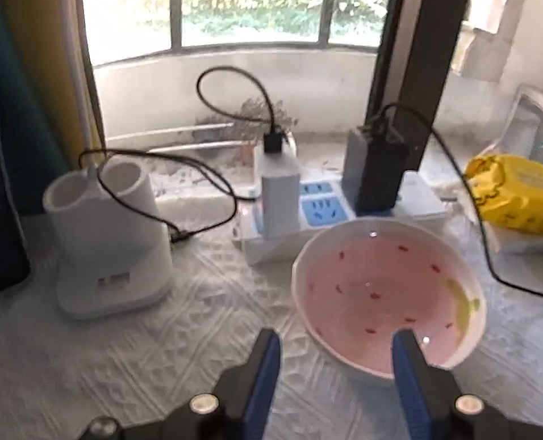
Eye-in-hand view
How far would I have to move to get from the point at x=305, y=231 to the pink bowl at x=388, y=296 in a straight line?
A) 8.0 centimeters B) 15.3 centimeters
A
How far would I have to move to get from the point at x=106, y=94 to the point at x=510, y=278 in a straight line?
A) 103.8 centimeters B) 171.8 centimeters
B
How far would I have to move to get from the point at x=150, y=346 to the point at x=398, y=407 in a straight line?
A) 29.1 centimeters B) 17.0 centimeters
B
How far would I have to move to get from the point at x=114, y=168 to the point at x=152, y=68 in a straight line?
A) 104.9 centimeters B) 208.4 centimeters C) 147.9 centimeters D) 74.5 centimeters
C
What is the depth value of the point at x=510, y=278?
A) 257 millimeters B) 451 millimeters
A
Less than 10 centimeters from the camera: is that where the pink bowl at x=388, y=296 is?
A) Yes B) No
B
